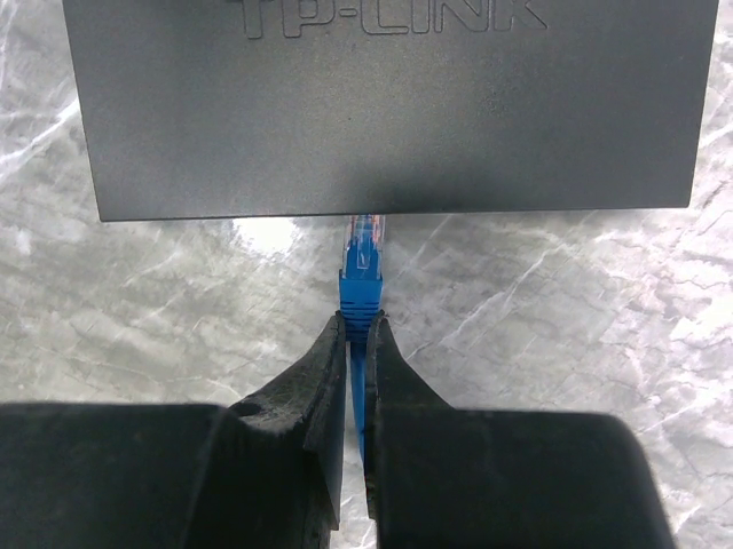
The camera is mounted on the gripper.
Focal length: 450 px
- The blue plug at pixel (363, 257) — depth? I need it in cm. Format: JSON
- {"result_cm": 13.6}
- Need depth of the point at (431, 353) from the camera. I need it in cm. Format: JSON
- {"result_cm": 15.7}
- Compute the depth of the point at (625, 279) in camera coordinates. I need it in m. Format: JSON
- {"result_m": 0.149}
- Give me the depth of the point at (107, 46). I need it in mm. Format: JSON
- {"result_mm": 111}
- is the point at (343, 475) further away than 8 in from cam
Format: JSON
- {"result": false}
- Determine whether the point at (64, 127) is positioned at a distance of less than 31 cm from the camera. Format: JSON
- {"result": true}
